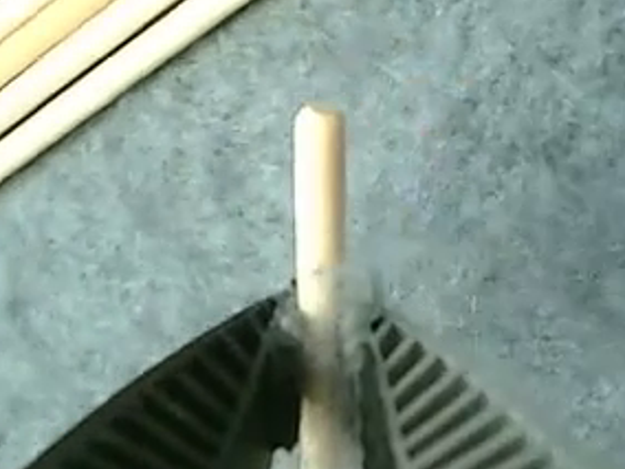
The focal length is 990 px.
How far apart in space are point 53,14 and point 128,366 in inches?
3.04

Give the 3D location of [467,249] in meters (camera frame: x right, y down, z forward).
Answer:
(0.030, 0.003, 0.191)

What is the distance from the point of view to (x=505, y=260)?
7.53 inches

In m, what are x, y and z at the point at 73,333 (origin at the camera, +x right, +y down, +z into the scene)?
(-0.050, 0.021, 0.212)

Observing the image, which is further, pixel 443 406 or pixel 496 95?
pixel 496 95

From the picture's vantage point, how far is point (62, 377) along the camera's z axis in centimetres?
21.8

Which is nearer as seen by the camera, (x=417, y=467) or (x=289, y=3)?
(x=417, y=467)

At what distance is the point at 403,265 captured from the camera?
0.639ft

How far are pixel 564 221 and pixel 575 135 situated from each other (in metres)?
0.017

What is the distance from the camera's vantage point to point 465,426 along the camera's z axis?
0.350ft

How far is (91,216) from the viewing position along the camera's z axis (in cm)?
19.8

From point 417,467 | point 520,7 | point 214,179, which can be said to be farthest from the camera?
point 214,179

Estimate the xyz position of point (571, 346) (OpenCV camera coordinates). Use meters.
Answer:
(0.051, 0.022, 0.198)

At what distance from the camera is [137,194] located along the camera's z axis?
19.5 centimetres

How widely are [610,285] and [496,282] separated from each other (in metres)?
0.022

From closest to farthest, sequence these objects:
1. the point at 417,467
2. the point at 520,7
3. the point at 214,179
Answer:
the point at 417,467, the point at 520,7, the point at 214,179

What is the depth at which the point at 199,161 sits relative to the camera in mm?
190

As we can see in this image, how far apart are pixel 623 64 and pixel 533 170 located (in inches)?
0.99

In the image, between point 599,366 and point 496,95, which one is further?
point 599,366

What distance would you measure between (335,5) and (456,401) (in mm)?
86

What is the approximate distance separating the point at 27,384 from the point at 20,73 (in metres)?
0.072

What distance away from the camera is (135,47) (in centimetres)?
17.7

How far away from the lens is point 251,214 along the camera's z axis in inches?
7.62
